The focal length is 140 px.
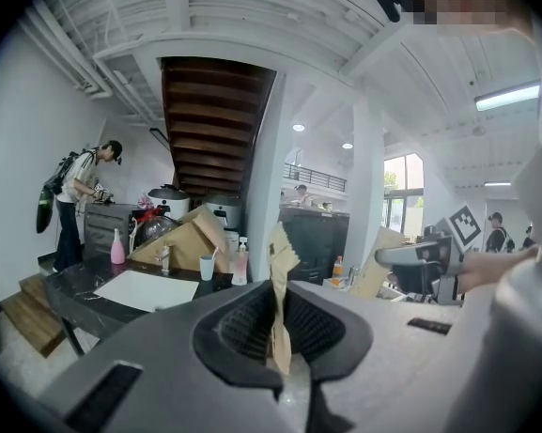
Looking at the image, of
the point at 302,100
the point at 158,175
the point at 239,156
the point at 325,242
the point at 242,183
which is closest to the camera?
the point at 325,242

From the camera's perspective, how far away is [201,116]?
5.144 ft

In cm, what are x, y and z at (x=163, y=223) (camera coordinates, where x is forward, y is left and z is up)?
(99.1, 85.7, -5.6)

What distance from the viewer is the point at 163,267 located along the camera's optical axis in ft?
2.268

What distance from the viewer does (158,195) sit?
1.459 metres

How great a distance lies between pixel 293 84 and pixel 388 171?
17.083 ft

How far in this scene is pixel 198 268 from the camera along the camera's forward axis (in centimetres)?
80.0

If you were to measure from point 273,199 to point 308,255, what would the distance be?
24.02 inches

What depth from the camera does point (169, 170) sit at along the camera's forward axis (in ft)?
10.765

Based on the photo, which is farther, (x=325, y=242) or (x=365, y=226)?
(x=325, y=242)

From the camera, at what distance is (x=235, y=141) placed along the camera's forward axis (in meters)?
1.970

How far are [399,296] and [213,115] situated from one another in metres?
2.654

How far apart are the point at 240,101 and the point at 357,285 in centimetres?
205.4

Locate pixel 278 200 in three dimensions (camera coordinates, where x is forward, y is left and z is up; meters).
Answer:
(1.123, -0.060, 0.128)

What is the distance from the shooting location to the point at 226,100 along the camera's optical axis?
1.421m

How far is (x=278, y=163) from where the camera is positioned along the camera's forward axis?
3.626 feet

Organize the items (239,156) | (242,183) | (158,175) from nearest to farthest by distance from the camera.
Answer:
1. (239,156)
2. (242,183)
3. (158,175)

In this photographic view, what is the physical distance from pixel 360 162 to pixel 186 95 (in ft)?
7.180

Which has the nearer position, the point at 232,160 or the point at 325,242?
the point at 325,242

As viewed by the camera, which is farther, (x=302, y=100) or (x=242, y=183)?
(x=242, y=183)

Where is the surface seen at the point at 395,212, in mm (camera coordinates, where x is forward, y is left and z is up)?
(4020, -4456, 113)

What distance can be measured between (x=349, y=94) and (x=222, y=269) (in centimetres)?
210.5

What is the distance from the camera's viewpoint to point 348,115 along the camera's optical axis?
1.726m
